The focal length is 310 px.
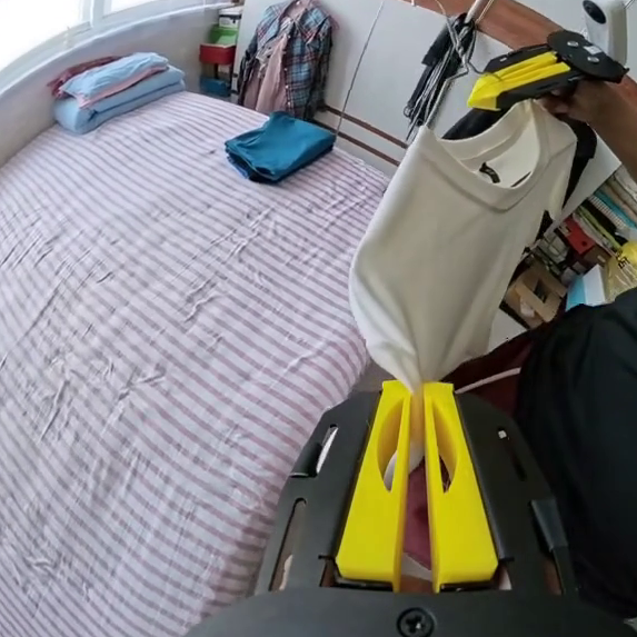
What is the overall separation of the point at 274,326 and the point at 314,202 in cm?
63.3

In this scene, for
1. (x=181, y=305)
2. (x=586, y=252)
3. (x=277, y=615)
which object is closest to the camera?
(x=277, y=615)

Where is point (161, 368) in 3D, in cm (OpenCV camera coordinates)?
(-47.7, 12.7, 90.1)

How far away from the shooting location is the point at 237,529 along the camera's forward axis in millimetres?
694

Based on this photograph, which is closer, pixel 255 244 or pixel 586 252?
pixel 255 244

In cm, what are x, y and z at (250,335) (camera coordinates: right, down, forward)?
(-21.2, 4.7, 99.0)

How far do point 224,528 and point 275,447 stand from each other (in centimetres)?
26.1

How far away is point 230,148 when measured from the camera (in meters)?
1.394

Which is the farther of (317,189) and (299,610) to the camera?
(317,189)

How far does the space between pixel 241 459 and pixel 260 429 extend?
0.097 meters

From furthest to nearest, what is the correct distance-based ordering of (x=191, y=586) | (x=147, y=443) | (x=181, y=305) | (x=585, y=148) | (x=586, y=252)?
(x=586, y=252) → (x=585, y=148) → (x=181, y=305) → (x=147, y=443) → (x=191, y=586)

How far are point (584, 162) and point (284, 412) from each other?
6.921 feet

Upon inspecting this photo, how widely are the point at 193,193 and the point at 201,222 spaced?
20.4 centimetres

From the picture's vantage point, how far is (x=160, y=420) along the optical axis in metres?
0.827

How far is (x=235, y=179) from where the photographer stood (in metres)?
1.392

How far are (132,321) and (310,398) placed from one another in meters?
0.636

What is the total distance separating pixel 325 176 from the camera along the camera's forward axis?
1465 millimetres

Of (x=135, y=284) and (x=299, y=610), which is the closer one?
(x=299, y=610)

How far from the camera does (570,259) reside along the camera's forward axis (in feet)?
7.012

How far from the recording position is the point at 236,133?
1599mm

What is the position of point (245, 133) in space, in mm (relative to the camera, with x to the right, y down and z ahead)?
(-398, -897, 1436)

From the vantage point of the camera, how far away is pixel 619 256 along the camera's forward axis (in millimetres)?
1510

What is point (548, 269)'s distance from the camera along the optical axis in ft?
7.521
